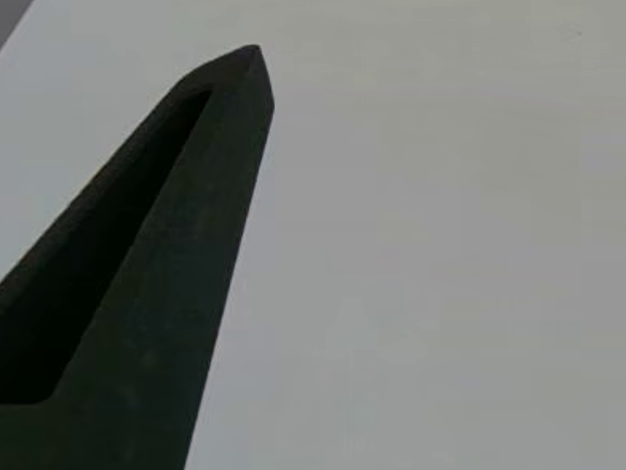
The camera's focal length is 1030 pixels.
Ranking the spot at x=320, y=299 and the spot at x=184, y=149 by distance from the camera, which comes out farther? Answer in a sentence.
Of the spot at x=320, y=299 and the spot at x=184, y=149, the one sitting further away is the spot at x=320, y=299.

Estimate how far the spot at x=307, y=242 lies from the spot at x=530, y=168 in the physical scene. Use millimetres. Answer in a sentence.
A straight line from the spot at x=530, y=168 to the spot at x=307, y=242 would be 82 mm long.

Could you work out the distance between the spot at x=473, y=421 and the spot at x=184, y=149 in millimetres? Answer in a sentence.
The spot at x=184, y=149 lies at a distance from the spot at x=473, y=421 of about 225 mm.

